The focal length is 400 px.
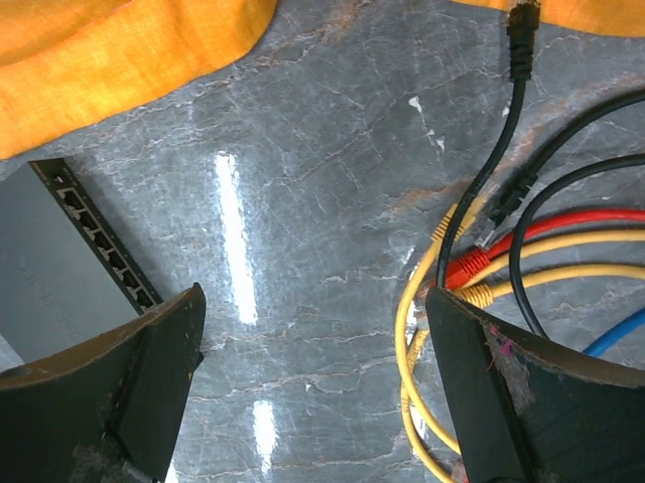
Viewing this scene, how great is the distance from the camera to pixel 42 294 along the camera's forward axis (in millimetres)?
244

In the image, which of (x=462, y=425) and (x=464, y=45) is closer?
(x=462, y=425)

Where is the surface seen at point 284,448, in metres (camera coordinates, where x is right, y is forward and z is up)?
(-0.026, 0.282, -0.148)

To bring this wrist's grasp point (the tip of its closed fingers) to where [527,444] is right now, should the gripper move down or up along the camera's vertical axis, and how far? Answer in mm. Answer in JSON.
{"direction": "down", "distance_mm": 20}

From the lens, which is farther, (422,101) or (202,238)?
(202,238)

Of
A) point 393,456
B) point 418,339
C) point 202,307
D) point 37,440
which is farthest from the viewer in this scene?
point 393,456

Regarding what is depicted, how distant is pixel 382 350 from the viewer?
0.814 ft

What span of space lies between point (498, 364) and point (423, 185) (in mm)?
139

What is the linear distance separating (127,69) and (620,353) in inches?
12.46

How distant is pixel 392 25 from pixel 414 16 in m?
0.011

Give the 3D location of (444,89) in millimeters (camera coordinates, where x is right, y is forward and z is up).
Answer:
(63, 200, 78)

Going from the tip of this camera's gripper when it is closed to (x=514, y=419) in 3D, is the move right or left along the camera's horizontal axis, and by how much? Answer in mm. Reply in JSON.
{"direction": "right", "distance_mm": 44}

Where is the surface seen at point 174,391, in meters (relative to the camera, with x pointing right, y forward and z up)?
(-0.044, 0.118, -0.045)

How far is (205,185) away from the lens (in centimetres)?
23.4

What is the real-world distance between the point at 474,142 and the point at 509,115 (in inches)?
0.95

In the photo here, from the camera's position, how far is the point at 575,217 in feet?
0.676

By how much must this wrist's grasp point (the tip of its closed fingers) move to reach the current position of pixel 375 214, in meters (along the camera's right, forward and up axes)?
(0.033, 0.075, 0.036)

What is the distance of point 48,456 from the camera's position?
6.5 centimetres

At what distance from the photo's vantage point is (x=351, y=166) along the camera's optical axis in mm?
219

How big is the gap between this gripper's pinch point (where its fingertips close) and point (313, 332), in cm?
10.9

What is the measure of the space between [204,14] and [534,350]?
196mm

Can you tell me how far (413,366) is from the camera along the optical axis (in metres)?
0.247

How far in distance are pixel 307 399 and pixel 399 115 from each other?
19.1 cm

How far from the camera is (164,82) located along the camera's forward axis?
0.695 ft

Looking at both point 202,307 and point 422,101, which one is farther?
point 422,101

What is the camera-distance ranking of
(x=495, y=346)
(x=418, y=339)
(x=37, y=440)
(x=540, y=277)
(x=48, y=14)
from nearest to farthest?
(x=37, y=440) < (x=495, y=346) < (x=48, y=14) < (x=540, y=277) < (x=418, y=339)

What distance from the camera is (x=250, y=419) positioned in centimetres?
27.9
